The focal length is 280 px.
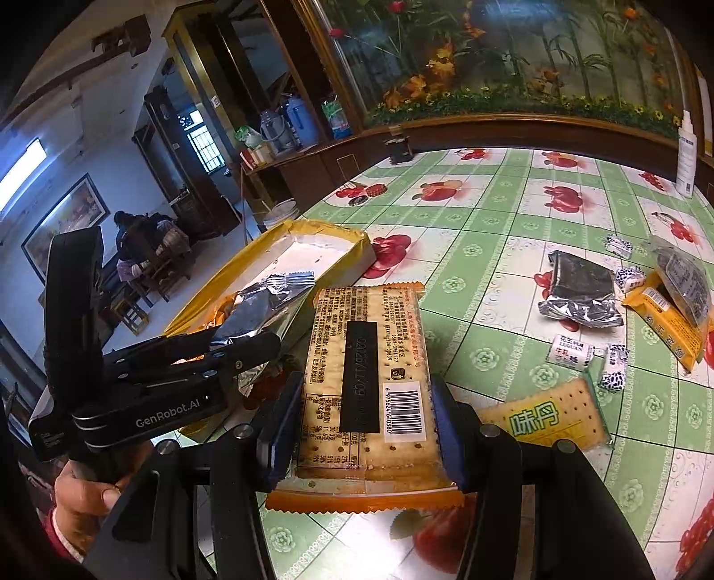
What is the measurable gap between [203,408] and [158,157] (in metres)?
5.12

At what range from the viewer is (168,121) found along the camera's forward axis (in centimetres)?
228.4

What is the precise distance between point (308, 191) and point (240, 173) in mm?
838

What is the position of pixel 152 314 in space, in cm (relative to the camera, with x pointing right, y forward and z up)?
(-253.6, 257.5, -8.8)

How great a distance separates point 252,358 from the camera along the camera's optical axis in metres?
0.15

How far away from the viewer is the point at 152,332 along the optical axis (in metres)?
2.24

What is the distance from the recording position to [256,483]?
0.06 meters

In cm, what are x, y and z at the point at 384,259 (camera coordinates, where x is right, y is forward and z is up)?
(2.4, 32.4, 5.7)

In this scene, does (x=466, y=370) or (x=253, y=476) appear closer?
(x=253, y=476)

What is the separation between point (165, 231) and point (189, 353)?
3.46 meters

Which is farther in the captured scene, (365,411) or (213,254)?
(213,254)

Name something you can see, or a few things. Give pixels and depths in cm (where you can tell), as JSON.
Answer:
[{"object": "white bottle", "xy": [687, 156]}, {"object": "box", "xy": [250, 263], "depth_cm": 39.3}, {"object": "orange cracker pack", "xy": [366, 379], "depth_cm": 11.0}, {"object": "yellow-green cracker pack", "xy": [549, 420], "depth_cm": 12.5}, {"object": "round table", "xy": [491, 250], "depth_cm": 27.1}]

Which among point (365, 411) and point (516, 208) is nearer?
point (365, 411)

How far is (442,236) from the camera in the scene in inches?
12.53

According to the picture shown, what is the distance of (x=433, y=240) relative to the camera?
31.9 cm

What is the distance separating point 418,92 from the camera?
1.00 meters

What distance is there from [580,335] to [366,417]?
185 millimetres

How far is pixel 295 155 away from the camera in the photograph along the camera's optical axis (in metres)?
1.46
